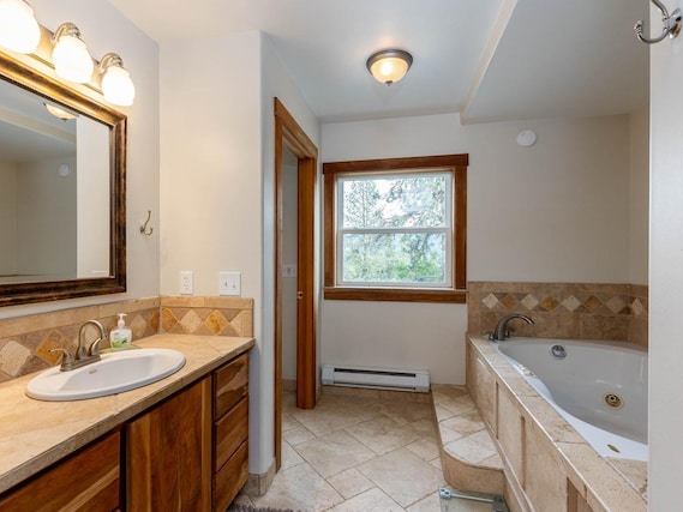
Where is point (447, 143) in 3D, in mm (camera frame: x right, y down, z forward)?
(869, -937, 2900)

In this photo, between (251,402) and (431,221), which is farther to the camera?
(431,221)

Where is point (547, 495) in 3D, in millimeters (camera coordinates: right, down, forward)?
(776, 906, 1339)

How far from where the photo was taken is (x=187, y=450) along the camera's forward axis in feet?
4.08

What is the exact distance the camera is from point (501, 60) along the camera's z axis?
1926 millimetres

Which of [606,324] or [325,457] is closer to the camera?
[325,457]

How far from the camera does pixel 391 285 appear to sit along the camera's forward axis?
9.96ft

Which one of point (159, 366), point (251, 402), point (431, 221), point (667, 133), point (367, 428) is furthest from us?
point (431, 221)

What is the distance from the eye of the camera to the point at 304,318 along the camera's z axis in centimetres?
277

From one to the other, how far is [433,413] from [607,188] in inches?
84.9

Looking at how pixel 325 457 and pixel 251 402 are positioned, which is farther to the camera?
pixel 325 457

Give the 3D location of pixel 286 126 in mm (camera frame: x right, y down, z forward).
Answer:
(-343, -795, 2093)

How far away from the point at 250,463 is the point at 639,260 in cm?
294

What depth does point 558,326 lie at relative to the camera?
9.03 feet

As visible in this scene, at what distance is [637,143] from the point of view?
2601mm

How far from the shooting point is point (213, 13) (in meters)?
1.63

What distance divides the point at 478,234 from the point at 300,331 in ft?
5.42

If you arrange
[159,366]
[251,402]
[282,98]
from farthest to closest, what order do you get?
1. [282,98]
2. [251,402]
3. [159,366]

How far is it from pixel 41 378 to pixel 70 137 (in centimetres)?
97

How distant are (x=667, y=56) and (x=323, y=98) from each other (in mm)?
2204

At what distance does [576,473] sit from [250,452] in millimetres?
1412

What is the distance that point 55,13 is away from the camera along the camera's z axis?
4.28ft

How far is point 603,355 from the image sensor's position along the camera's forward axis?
251cm
